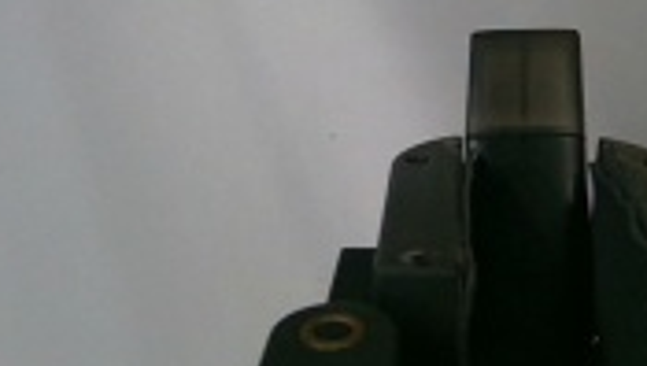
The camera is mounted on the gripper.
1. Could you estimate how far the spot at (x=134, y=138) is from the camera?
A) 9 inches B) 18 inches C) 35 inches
A
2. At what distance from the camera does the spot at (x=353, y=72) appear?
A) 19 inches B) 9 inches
B
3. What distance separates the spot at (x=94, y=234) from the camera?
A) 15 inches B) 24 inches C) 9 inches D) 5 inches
C
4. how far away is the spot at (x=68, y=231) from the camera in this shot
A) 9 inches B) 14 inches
A
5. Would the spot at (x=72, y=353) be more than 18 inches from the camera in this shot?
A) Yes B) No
B
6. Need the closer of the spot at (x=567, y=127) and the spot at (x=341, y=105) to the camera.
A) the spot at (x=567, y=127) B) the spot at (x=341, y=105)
A
